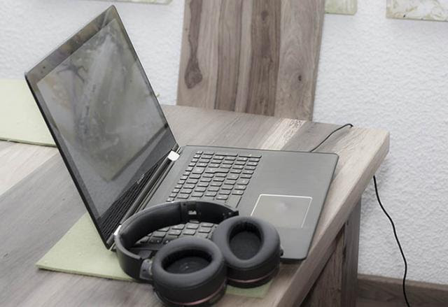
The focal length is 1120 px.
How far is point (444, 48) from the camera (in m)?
2.034
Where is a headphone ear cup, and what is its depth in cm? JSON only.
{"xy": [248, 250], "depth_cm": 133.7}
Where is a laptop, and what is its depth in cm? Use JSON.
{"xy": [151, 154], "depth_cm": 158.7}
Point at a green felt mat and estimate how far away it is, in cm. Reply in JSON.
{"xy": [101, 259], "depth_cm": 139.6}
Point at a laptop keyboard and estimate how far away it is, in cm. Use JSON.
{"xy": [204, 187], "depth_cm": 153.6}
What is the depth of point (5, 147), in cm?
171.1
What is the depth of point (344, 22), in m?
2.085
